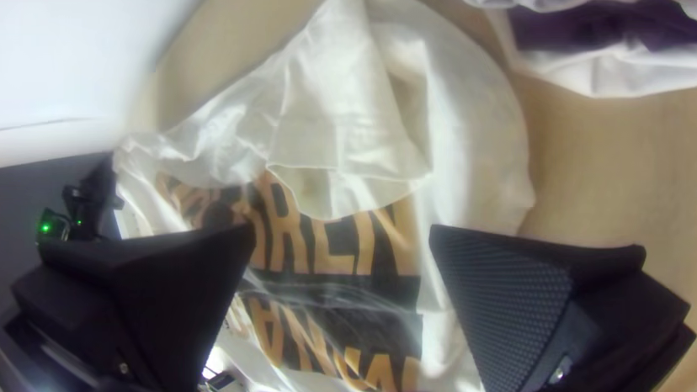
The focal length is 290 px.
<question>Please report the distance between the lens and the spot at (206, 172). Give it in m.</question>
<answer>0.332</answer>
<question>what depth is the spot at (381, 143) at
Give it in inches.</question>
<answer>6.4</answer>
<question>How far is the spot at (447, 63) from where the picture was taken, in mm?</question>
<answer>138</answer>
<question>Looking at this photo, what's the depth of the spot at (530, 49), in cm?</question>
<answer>12.5</answer>
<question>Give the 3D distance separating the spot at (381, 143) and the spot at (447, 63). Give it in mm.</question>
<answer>59</answer>
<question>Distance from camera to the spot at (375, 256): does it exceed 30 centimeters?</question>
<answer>no</answer>
